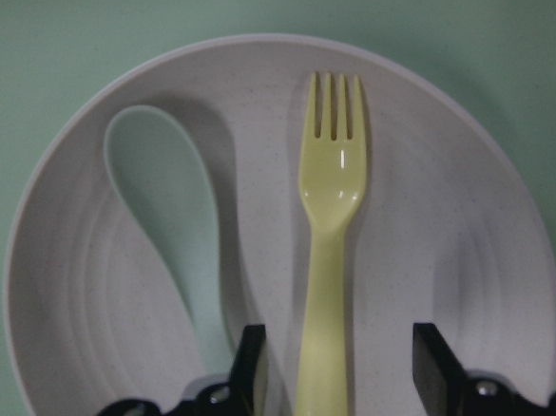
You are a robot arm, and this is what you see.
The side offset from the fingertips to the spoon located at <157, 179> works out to 6.9 cm to the left.
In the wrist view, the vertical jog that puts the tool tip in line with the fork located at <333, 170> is 6.4 cm up.
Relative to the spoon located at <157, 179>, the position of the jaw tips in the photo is lower.
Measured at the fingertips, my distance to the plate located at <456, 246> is 5.8 cm.
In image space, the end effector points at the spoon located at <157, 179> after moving up.
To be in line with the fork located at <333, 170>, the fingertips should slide 0.2 cm to the left.
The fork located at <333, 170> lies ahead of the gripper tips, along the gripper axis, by 1.2 cm.
